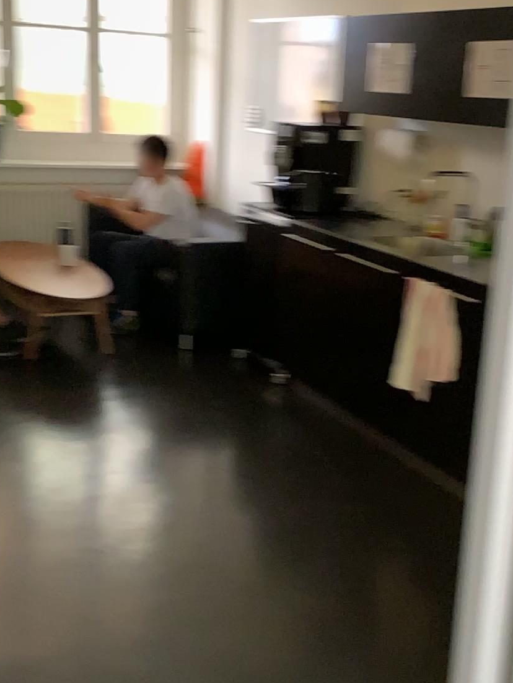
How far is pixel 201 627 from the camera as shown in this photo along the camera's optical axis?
2925mm

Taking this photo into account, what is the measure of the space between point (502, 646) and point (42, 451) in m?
3.24

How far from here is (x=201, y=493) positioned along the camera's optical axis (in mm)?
3865

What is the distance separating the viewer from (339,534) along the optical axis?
355 centimetres

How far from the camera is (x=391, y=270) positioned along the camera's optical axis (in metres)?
4.18

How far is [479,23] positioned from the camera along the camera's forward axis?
163 inches

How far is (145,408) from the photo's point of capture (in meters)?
4.77

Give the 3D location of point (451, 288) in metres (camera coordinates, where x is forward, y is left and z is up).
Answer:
(3.94, -0.78, 0.21)

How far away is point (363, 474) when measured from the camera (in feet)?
13.5

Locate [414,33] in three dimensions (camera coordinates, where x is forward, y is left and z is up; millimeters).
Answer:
(4360, -699, 1363)

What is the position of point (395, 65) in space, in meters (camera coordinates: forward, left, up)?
(4.57, -0.65, 1.28)

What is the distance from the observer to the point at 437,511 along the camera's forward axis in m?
3.73

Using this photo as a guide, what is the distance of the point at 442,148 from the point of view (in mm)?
4452
